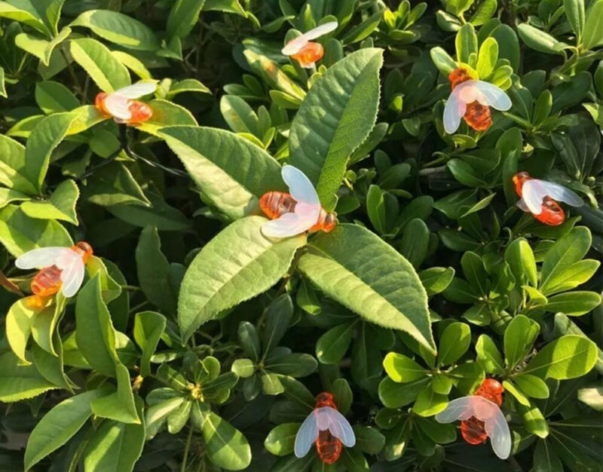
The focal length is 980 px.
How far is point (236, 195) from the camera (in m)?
0.502
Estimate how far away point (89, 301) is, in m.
0.518
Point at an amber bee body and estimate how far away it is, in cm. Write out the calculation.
Location: (289, 206)
Endpoints: (260, 199), (335, 224)
Span in the image = sqrt((335 - 260)**2 + (224 - 199)**2) = 79 px
Real span ~ 4.0 cm
Distance = focal length * real span / span in the image = 980 * 4.0 / 79 = 49.6 cm
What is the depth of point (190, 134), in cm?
49.9
